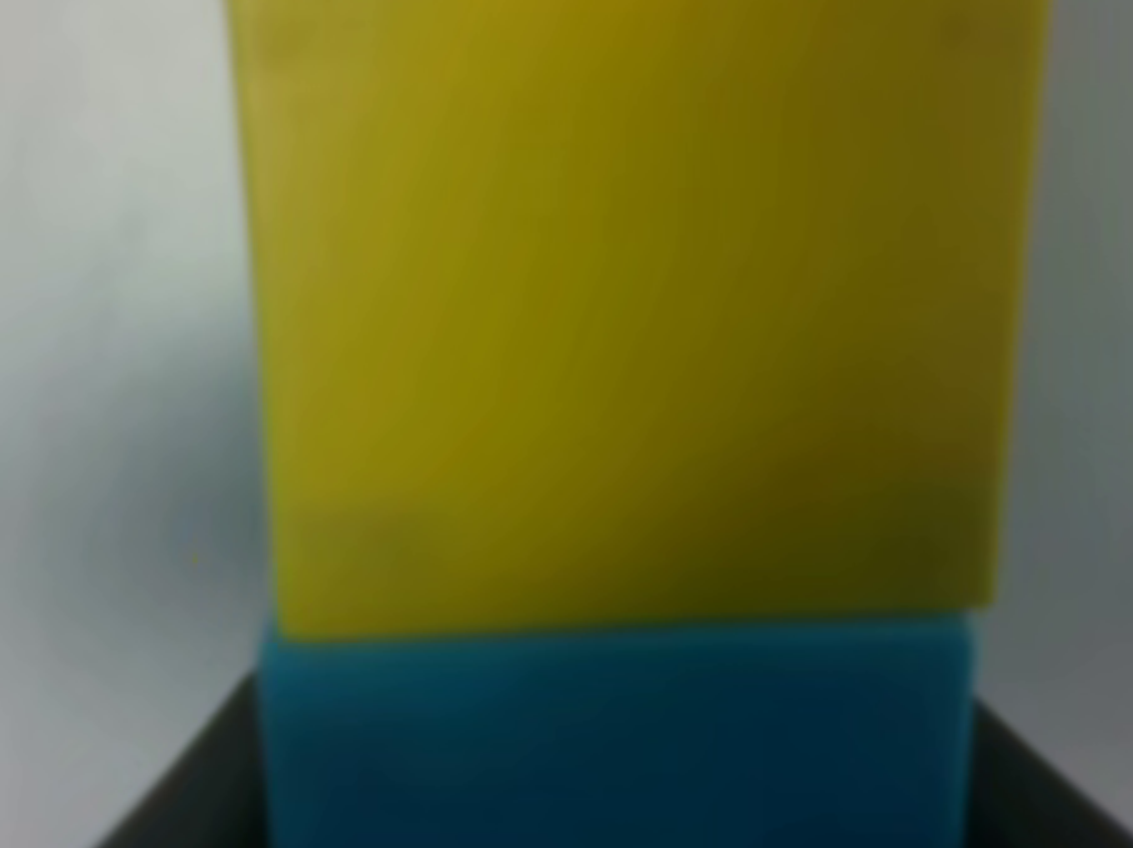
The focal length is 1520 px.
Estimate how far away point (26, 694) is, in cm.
15.4
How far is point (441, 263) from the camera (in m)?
0.09
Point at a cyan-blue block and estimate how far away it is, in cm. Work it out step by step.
Pixel: (619, 789)
Edges: (266, 789), (964, 789)
Apparent size = 964 - 266 = 698 px
Actual size ≈ 4.5 cm
Depth = focal length · actual size / apparent size = 1520 · 4.5 / 698 = 9.8 cm
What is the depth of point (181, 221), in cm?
14.0
